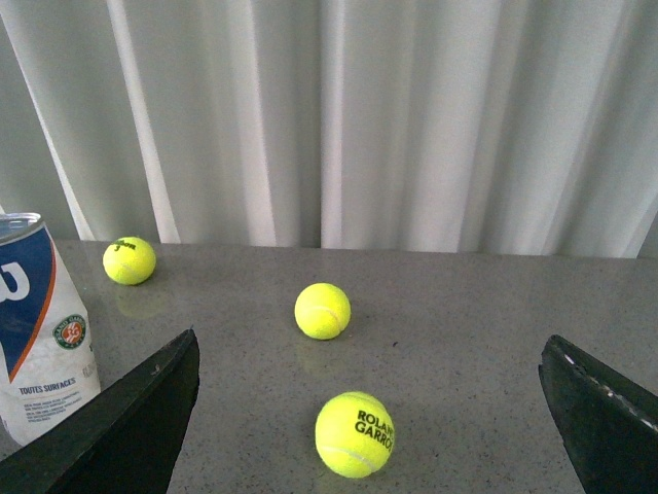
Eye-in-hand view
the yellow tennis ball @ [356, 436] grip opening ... 6.7 cm
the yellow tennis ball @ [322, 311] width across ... 6.7 cm
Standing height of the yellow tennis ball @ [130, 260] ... 6.7 cm
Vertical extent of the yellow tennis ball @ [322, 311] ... 6.4 cm
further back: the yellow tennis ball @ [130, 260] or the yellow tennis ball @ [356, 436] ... The yellow tennis ball @ [130, 260]
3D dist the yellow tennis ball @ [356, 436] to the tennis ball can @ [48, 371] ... 25.1 cm
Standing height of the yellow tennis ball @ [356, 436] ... 6.1 cm
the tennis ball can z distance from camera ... 32.1 cm
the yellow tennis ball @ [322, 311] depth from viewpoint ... 47.8 cm
